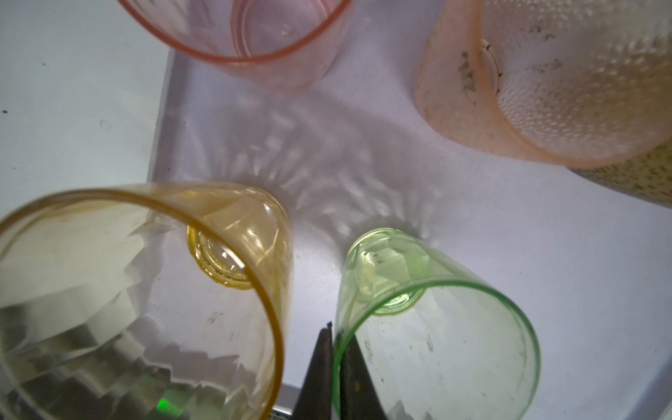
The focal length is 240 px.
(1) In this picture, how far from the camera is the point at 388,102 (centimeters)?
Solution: 13.7 centimeters.
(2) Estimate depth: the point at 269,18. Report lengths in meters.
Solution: 0.125 meters.
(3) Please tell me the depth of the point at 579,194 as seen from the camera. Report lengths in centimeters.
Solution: 14.9 centimeters.
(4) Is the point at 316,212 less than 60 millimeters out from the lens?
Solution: Nope.
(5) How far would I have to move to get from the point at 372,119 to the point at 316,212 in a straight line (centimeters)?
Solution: 6.3 centimeters.
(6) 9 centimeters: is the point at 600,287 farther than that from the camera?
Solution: Yep.
